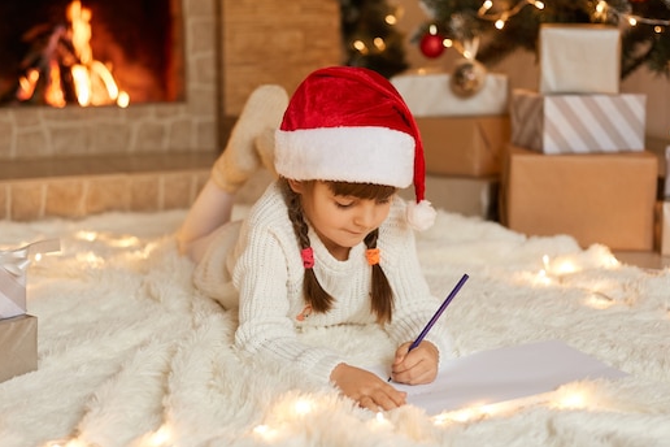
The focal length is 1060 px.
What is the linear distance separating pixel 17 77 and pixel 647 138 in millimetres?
2033

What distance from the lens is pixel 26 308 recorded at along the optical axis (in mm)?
1643

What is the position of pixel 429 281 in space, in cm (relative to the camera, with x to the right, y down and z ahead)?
(18, 11, 200)

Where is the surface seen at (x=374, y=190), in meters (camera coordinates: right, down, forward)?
(0.05, -0.04, 1.44)

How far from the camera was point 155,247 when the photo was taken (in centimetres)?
223

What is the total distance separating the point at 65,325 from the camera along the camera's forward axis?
1.73 m

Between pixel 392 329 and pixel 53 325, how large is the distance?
1.83 ft

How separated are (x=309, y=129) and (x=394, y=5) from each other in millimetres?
2120

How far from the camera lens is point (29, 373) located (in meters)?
1.49

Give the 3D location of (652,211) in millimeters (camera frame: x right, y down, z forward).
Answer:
(699, -27, 2349)

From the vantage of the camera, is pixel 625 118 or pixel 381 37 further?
pixel 381 37

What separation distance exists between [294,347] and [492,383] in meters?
0.27

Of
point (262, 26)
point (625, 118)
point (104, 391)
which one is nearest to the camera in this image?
point (104, 391)

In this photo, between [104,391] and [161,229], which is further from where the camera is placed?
[161,229]

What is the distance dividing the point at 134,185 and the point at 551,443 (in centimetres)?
173

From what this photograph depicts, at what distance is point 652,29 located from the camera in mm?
2501

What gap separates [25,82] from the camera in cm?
306

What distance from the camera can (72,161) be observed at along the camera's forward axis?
2.98m

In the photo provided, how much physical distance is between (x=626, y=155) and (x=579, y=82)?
20 centimetres

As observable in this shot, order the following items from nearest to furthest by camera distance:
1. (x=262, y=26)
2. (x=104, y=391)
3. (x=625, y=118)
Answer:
(x=104, y=391)
(x=625, y=118)
(x=262, y=26)

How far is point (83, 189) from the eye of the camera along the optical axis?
8.85 feet

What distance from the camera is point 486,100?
276cm

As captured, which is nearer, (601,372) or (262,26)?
(601,372)
